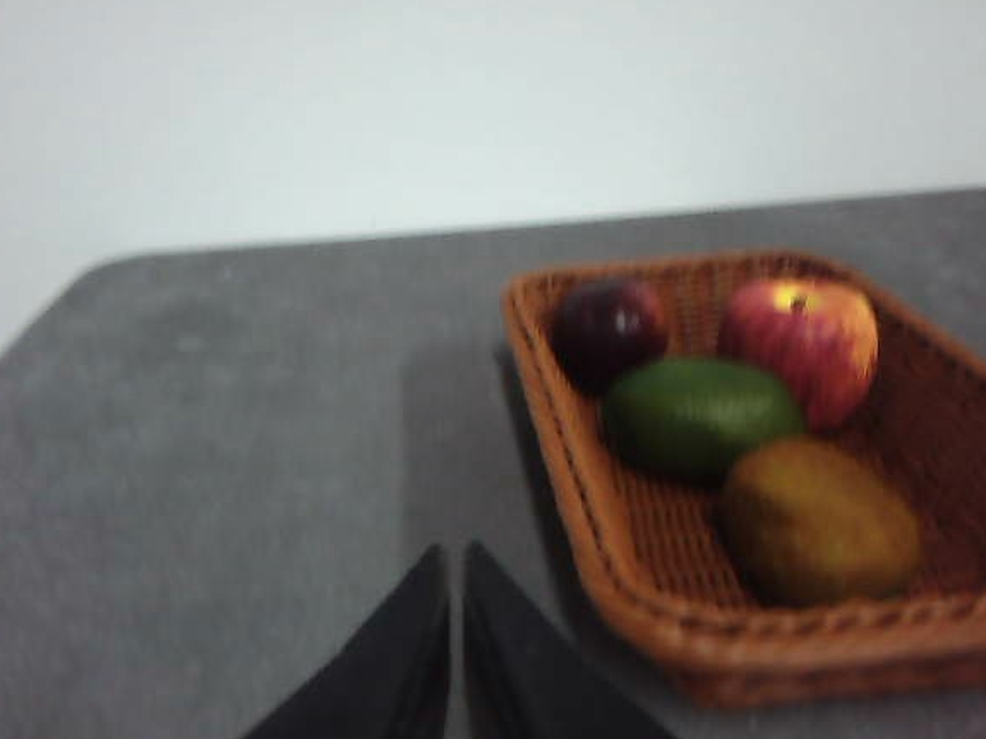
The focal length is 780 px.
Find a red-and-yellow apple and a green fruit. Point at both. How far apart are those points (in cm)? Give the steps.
Red-and-yellow apple: at (808, 331), depth ~ 34.4 cm
Green fruit: at (681, 417), depth ~ 32.4 cm
Offset in the image plane ~ 7.1 cm
Depth offset = 34.4 - 32.4 = 2.0 cm
Straight-line distance = sqrt(offset in the image plane**2 + depth offset**2) = sqrt(7.1**2 + 2.0**2) = 7.4 cm
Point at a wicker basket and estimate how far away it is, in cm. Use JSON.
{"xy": [659, 576], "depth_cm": 30.1}
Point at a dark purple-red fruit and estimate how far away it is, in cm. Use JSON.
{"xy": [609, 328], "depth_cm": 39.0}
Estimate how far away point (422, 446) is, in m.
0.406
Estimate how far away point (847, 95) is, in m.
0.693
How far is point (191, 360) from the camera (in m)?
0.509
